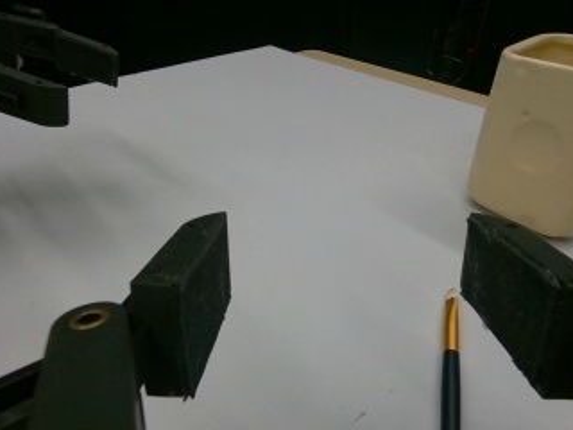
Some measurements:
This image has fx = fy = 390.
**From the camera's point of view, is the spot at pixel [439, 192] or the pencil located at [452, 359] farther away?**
spot at pixel [439, 192]

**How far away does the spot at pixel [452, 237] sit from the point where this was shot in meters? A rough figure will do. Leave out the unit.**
0.26

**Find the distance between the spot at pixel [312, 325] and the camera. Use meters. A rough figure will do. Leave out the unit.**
0.21

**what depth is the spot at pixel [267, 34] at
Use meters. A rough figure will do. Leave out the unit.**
1.65

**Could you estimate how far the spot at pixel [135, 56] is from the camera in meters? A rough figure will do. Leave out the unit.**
1.27

